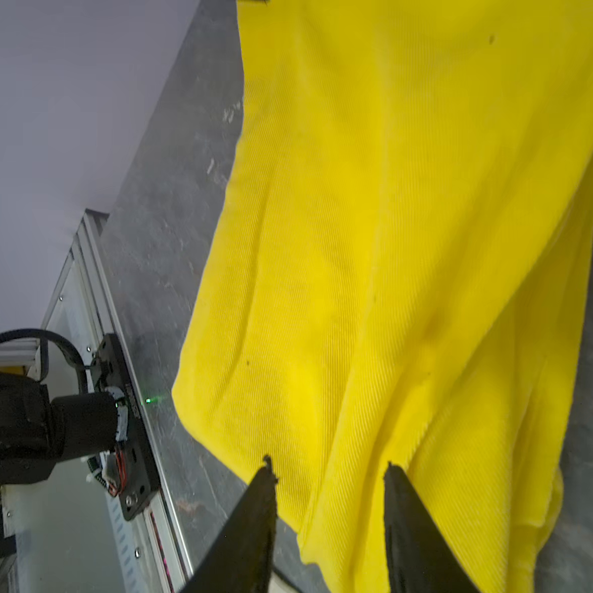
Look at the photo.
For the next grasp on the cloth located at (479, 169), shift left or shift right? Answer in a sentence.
The answer is right.
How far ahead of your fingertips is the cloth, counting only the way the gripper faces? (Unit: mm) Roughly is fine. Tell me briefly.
The cloth: 83 millimeters.
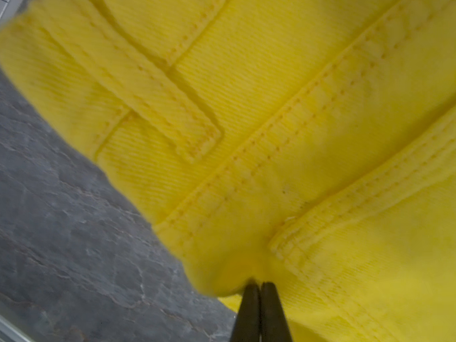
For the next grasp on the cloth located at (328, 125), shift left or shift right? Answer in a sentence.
The answer is right.
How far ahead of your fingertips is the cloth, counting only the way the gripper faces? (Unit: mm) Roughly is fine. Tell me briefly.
The cloth: 20 millimeters.
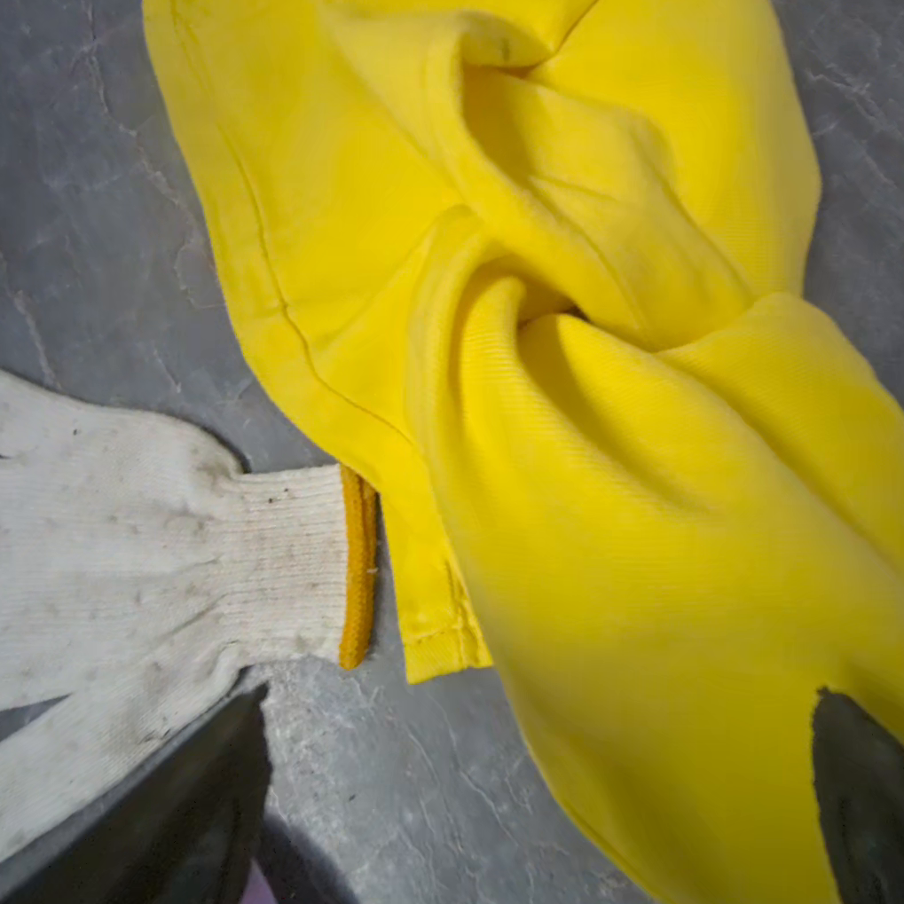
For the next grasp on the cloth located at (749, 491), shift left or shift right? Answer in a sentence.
The answer is right.
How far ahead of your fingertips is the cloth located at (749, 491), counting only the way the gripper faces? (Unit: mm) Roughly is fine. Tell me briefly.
The cloth located at (749, 491): 45 millimeters.
